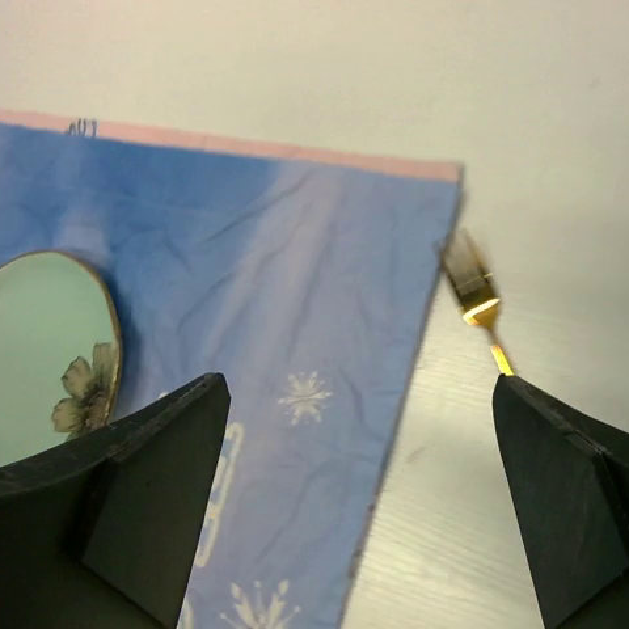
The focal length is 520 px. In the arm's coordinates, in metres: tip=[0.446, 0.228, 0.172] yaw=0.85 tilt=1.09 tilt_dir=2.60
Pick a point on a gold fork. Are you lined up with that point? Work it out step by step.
Gold fork: at (464, 267)
Spot straight below the gripper: (455, 402)
Offset right in the image: about 0.009 m
Offset up in the image: about 0.079 m
Image right, in the arm's axes = (cos(yaw), sin(yaw)) = (cos(0.85), sin(0.85)) = (0.660, 0.751)
Image up, in the arm's axes = (-sin(yaw), cos(yaw)) = (-0.751, 0.660)
Move = offset right * image right + offset up * image up = 0.009 * (0.660, 0.751) + 0.079 * (-0.751, 0.660) = (-0.053, 0.059) m
Goal = tip + move = (0.446, 0.228) + (-0.053, 0.059) = (0.393, 0.287) m
Length of the move = sqrt((-0.053)^2 + 0.059^2) = 0.079 m
Lined up (within 0.02 m)? 0.079 >= 0.02, so no
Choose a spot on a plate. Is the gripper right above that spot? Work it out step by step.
Plate: at (30, 357)
Spot straight below the gripper: (455, 402)
Offset right in the image: about -0.345 m
Offset up in the image: about 0.039 m
Image right, in the arm's axes = (cos(yaw), sin(yaw)) = (cos(0.85), sin(0.85)) = (0.660, 0.751)
Image up, in the arm's axes = (-sin(yaw), cos(yaw)) = (-0.751, 0.660)
Move = offset right * image right + offset up * image up = -0.345 * (0.660, 0.751) + 0.039 * (-0.751, 0.660) = (-0.257, -0.233) m
Goal = tip + move = (0.446, 0.228) + (-0.257, -0.233) = (0.189, -0.005) m
Length of the move = sqrt((-0.257)^2 + (-0.233)^2) = 0.347 m
Lined up (within 0.02 m)? 0.347 >= 0.02, so no
